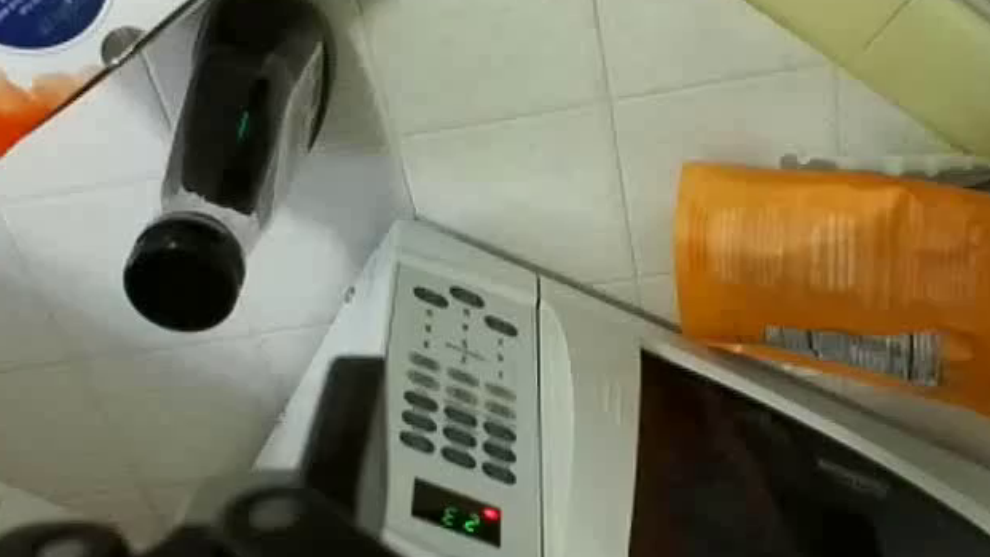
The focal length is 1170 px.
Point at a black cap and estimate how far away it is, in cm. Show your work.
Pixel: (185, 265)
Endpoints: (132, 250), (237, 296)
Size in pixels = √((237 - 132)² + (296 - 250)²) = 115 px
True size ≈ 3.9 cm
Depth = focal length × true size / size in pixels = 1170 × 3.9 / 115 = 39.7 cm
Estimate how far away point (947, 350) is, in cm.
55.0
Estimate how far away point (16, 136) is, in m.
0.43
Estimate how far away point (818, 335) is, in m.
0.57
